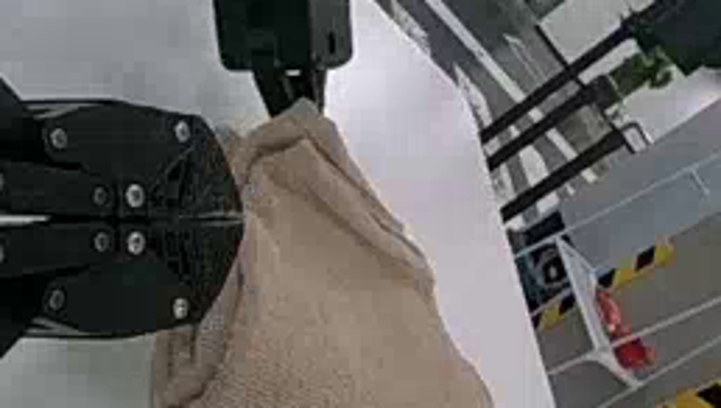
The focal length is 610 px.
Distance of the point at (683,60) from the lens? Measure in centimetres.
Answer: Close to 188.8 centimetres.
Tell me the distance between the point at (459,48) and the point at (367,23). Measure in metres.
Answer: Estimated: 4.609 metres.
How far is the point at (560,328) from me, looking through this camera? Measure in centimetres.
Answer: The depth is 241.9 centimetres.
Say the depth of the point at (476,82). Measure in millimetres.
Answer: Depth: 4990 millimetres.
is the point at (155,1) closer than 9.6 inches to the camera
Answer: No.
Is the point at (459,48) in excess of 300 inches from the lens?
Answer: No.
